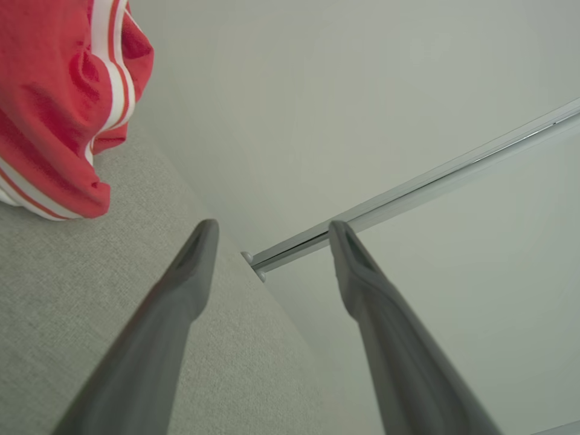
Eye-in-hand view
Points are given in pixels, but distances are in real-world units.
[request] I'd like to know the distance between point [272, 138] and point [142, 342].
[reply] 63.0 cm.
[request] I'd like to know the distance between point [177, 72] and point [184, 275].
[reply] 65.3 cm.
[request] I'd like to know the distance between point [454, 174] and point [190, 410].
[reply] 68.8 cm.
[request] What distance is point [190, 410] from the camera at?
[reply] 23.0 cm.
